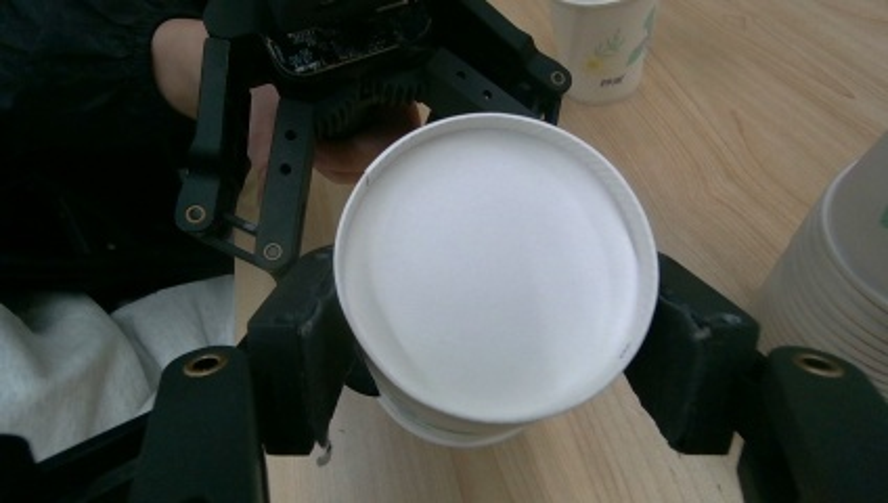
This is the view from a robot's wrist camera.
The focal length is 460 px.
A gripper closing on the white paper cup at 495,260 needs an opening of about 52mm.
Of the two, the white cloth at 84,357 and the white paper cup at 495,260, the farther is the white cloth.
